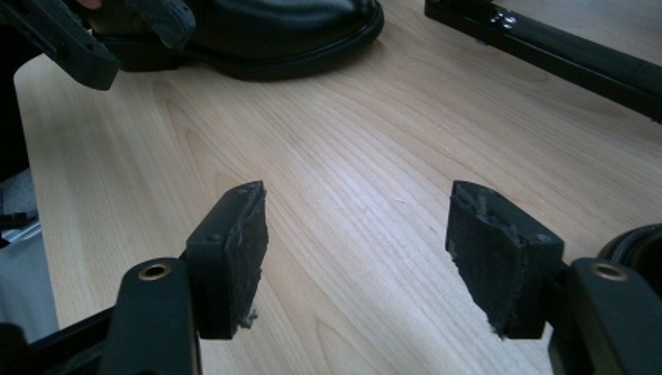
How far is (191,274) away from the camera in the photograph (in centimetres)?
6.8

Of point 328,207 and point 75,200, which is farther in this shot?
point 75,200

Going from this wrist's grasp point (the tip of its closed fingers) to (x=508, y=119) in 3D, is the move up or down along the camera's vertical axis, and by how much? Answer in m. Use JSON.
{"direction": "up", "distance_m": 0.051}

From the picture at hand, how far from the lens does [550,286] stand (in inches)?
2.70

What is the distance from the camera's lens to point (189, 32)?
19.8cm

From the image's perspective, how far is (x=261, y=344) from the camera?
176 millimetres

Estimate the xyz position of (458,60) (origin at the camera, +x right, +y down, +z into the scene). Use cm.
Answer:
(9.9, -9.9, 26.3)

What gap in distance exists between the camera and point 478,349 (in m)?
0.156

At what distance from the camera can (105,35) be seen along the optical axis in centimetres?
30.4

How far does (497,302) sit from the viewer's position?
0.077 m

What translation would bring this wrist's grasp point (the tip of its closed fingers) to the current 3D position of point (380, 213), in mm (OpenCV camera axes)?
(21, 9, 92)

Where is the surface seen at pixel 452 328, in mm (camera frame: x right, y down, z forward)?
(59, 68, 163)

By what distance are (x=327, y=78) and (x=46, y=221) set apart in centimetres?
24.1

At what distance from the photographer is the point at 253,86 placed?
291mm

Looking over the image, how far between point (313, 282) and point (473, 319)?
84 mm

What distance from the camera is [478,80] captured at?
0.247 m

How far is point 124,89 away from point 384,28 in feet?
0.831

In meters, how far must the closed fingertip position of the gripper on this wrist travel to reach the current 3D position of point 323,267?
0.090

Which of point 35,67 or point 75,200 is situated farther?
point 35,67

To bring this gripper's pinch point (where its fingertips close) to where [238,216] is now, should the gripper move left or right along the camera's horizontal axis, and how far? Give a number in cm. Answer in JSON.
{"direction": "left", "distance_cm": 3.0}

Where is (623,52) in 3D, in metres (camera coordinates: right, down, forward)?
(0.205, -0.094, 0.236)

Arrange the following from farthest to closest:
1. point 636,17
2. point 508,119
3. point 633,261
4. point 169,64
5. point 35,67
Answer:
point 35,67, point 169,64, point 636,17, point 508,119, point 633,261

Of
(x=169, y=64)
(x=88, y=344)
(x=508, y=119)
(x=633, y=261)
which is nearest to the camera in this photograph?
(x=88, y=344)

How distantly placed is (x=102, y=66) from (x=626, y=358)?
19.5 cm

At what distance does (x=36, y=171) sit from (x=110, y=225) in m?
0.113
